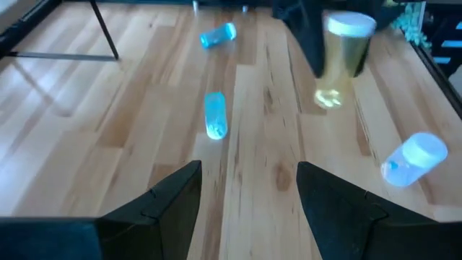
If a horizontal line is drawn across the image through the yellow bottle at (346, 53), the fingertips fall below it.
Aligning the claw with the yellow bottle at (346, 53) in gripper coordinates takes 72 mm to the right and 51 mm up.
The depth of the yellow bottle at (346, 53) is 168 mm.
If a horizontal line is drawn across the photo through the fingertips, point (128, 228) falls below it.
